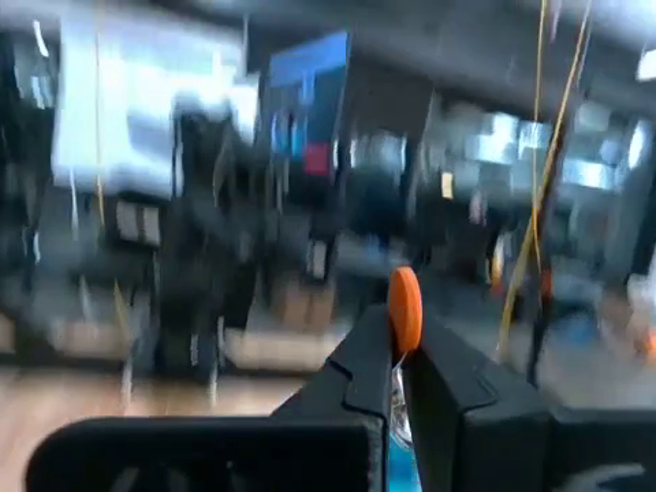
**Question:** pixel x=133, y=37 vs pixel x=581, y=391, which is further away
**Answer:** pixel x=581, y=391

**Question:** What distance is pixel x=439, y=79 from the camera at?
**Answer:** 3.41 m

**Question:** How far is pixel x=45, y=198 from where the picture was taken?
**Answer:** 2.84 m

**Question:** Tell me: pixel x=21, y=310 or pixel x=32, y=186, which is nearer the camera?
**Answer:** pixel x=21, y=310

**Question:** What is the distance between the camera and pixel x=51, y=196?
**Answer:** 2.84 m

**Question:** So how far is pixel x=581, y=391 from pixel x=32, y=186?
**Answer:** 4.09 m

